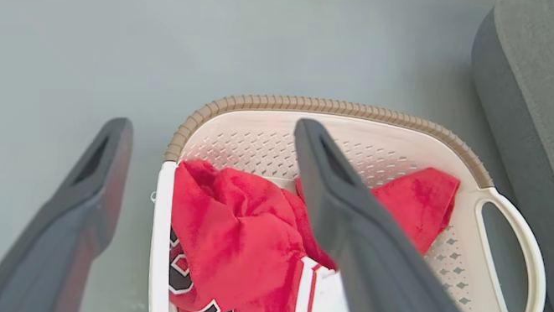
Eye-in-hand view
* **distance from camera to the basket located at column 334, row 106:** 34.2 cm
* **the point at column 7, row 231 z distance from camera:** 32.5 cm
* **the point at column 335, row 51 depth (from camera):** 56.0 cm
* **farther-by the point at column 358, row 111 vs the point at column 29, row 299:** 29.0 cm
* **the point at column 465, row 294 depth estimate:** 39.0 cm
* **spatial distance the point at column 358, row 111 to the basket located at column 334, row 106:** 2.2 cm
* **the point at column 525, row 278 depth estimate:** 54.6 cm
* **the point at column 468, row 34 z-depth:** 70.0 cm
